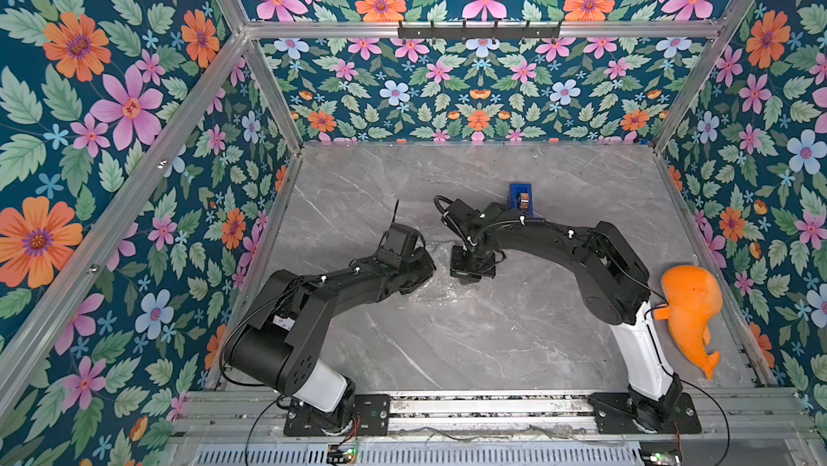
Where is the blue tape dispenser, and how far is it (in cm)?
(524, 195), 100.8 cm
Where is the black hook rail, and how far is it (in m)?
(464, 32), 0.936 m
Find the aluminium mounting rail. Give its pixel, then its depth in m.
(200, 416), 0.767 m
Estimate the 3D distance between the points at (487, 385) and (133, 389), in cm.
64.3
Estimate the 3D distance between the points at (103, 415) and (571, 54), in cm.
120.3
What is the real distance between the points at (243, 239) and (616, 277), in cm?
90.2
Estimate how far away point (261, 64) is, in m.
1.018
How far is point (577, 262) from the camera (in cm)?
53.2
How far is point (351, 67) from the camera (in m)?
1.050
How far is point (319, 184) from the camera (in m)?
1.129
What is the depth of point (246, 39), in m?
0.948
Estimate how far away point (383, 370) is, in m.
0.806
